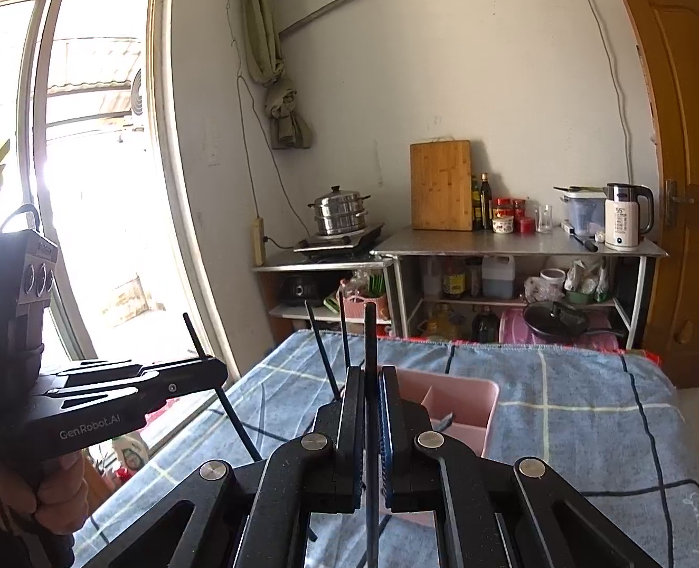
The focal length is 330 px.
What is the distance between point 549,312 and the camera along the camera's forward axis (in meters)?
1.161

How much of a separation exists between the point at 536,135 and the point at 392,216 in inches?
33.63

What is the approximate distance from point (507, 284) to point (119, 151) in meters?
3.620

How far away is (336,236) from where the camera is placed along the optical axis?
4.717ft

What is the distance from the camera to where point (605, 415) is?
0.320 metres

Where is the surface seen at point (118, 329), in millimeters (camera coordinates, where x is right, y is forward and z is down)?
(-2733, 3098, 505)

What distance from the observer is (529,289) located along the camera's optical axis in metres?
1.337

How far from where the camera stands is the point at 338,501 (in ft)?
0.206

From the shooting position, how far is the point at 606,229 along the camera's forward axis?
0.900m

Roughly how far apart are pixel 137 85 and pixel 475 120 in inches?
93.69

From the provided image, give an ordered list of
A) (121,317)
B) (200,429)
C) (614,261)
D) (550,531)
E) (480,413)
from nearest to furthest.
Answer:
(550,531) → (480,413) → (200,429) → (614,261) → (121,317)

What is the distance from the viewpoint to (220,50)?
1.210 metres

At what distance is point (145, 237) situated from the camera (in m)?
2.938

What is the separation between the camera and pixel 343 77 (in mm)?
1516

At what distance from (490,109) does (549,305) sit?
0.943 m

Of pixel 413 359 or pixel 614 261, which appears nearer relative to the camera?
pixel 413 359

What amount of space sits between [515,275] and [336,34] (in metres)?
1.614

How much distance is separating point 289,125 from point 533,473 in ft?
6.147

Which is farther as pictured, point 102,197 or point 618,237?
point 102,197

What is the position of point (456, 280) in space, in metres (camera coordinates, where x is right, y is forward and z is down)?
(0.511, 1.493, -0.021)

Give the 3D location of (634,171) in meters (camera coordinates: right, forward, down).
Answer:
(1.325, 1.013, -0.550)

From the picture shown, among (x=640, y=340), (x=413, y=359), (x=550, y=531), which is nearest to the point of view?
(x=550, y=531)

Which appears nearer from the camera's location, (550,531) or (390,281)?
(550,531)
